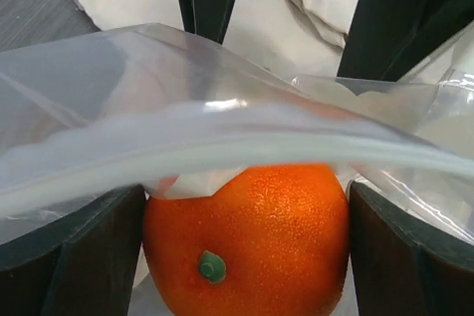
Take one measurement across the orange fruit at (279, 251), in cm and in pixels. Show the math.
Real size ≈ 6.5 cm
Endpoints: (158, 288), (347, 231)
Size in pixels = √((347 - 158)² + (288 - 231)²) = 197 px
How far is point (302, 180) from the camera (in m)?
0.126
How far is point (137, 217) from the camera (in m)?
0.135
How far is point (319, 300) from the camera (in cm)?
11.8
